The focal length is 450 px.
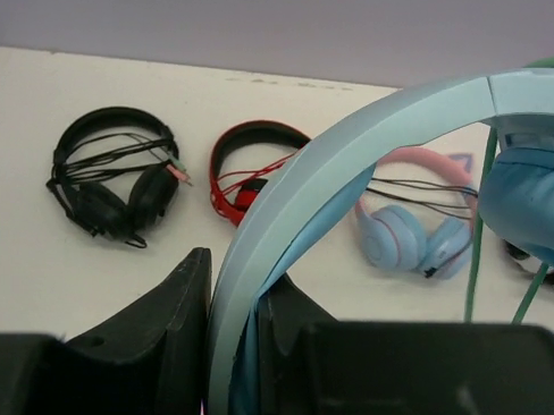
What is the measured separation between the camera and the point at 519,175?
13.3 centimetres

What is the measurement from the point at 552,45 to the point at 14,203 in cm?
79.2

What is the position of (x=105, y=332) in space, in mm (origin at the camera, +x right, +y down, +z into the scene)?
(-30, 22, 76)

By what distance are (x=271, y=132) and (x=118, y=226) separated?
255 millimetres

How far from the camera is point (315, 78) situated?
73.1cm

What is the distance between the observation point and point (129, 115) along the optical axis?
0.610 meters

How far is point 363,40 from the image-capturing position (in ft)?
2.162

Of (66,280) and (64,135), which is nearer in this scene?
(66,280)

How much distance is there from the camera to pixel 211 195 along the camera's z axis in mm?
573

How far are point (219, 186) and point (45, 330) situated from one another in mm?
284

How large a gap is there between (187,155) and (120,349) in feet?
1.925

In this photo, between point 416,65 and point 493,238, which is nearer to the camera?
point 493,238

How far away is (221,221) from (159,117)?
192mm

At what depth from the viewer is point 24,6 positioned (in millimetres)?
601

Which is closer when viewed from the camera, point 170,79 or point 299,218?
point 299,218

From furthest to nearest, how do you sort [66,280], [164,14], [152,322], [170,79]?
1. [170,79]
2. [164,14]
3. [66,280]
4. [152,322]

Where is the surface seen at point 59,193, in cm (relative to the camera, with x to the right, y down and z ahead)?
(-27.8, -1.8, 54.8)

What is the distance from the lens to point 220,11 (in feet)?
2.016

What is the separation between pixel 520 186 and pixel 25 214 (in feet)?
1.929

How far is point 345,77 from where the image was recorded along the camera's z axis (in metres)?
0.730

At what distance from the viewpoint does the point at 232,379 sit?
0.106 metres

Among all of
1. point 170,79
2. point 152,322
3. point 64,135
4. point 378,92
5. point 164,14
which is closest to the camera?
point 152,322

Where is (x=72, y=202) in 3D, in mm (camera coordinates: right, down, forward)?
(-251, -6, 527)
